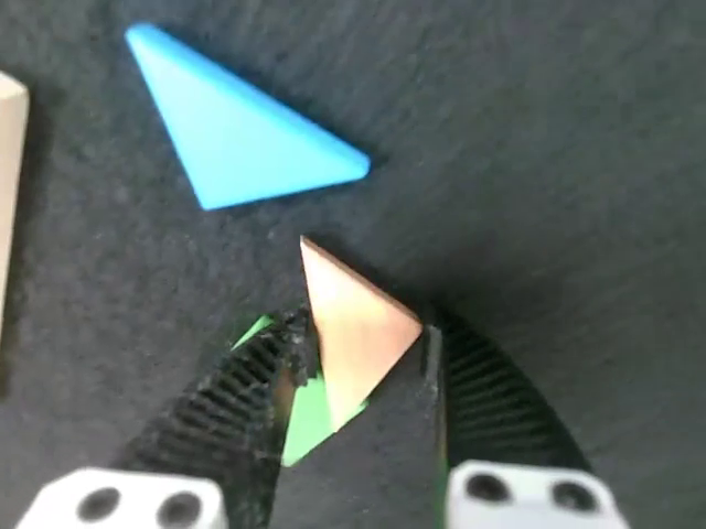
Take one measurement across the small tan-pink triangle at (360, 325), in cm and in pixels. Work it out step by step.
Physical size ≈ 2.4 cm
Edges: (318, 333), (413, 316)
Size in the image = √((413 - 318)² + (333 - 316)²) = 97 px
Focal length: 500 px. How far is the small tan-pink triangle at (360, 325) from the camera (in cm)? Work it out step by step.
Distance = focal length · physical size / size in the image = 500 · 2.4 / 97 = 12.4 cm
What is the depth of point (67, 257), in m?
0.125
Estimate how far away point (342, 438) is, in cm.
14.9
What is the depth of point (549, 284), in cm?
11.2
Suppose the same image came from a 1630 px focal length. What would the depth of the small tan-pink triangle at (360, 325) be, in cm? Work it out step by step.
Distance = focal length · physical size / size in the image = 1630 · 2.4 / 97 = 40.3 cm
